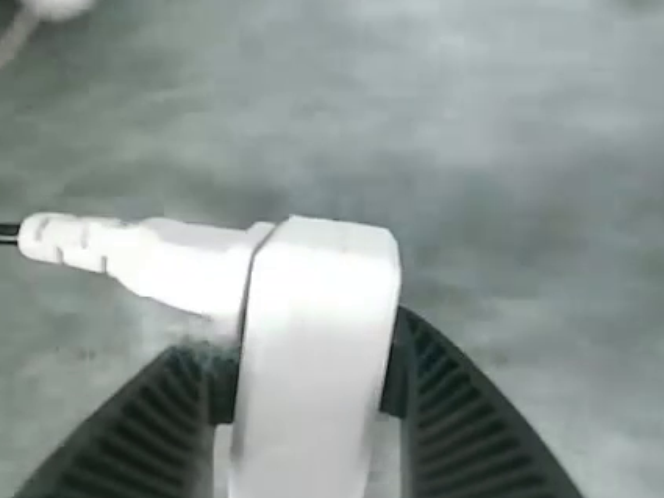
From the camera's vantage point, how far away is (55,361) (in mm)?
153

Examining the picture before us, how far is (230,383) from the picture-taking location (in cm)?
11.6

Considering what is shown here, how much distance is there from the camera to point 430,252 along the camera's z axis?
0.147 metres

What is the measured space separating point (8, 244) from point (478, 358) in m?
0.101

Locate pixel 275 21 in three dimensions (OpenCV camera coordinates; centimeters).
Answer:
(-1.1, -4.5, 13.7)

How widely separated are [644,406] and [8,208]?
0.140m

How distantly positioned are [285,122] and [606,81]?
2.50 inches

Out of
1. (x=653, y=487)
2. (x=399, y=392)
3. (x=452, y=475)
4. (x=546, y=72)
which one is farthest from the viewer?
(x=653, y=487)

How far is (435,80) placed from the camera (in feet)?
0.453

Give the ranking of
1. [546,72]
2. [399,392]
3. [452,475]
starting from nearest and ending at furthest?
[452,475], [399,392], [546,72]

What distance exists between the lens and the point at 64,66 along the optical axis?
14.2cm

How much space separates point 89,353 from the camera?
15.3cm

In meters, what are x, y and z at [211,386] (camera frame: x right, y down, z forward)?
(-0.019, 0.021, 0.112)

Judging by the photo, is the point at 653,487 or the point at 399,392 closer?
the point at 399,392

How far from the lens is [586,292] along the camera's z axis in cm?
14.8

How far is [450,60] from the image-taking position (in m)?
0.137

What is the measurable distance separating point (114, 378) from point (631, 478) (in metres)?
0.114

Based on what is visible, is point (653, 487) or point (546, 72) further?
point (653, 487)

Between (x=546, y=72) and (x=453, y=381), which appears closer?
(x=453, y=381)

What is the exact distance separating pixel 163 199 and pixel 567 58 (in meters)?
0.086

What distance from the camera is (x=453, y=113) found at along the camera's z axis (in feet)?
0.458

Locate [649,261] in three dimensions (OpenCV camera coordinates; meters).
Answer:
(0.065, 0.002, 0.146)
